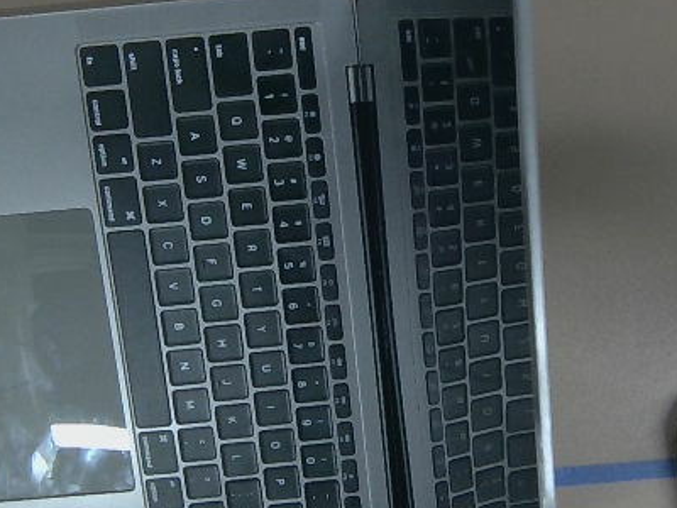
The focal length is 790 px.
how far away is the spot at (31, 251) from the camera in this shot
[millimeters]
367 mm

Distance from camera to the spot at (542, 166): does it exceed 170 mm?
yep

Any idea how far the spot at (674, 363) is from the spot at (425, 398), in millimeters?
119 mm

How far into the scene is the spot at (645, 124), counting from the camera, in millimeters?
342 mm

